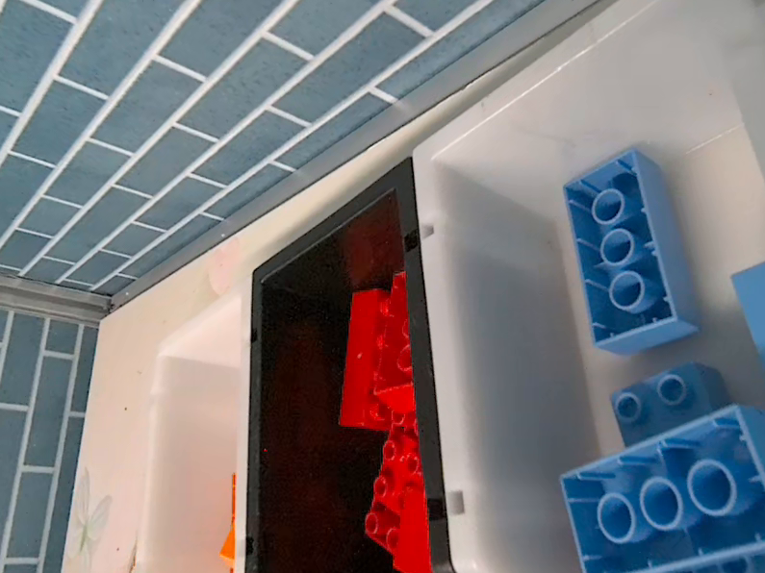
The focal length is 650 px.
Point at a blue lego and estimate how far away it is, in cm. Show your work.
Location: (633, 266)
Endpoints: (606, 162), (651, 346)
Apparent size = √((651 − 606)² + (346 − 162)²) = 189 px
Physical size ≈ 6.8 cm
Depth = focal length × physical size ÷ apparent size = 650 × 6.8 ÷ 189 = 23.4 cm
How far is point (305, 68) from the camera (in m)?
0.412
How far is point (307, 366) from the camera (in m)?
0.329
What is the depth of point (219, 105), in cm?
44.9
